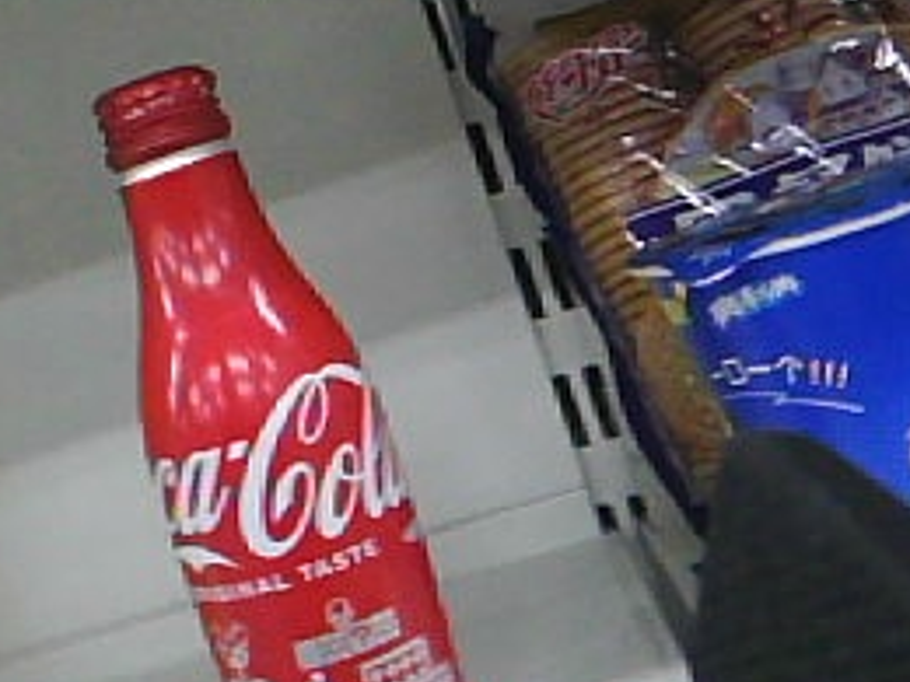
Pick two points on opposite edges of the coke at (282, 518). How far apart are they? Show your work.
Real size ≈ 5.2 cm
Edges: (173, 554), (403, 480)
Size in the image = √((403 − 173)² + (554 − 480)²) = 242 px
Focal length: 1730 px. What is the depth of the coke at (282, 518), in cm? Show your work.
Distance from the camera = focal length × real size / size in the image = 1730 × 5.2 / 242 = 37.2 cm
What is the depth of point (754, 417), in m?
0.415
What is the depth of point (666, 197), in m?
0.547
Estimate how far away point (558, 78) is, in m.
0.576
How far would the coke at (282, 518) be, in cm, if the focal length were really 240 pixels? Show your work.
Distance from the camera = focal length × real size / size in the image = 240 × 5.2 / 242 = 5.2 cm
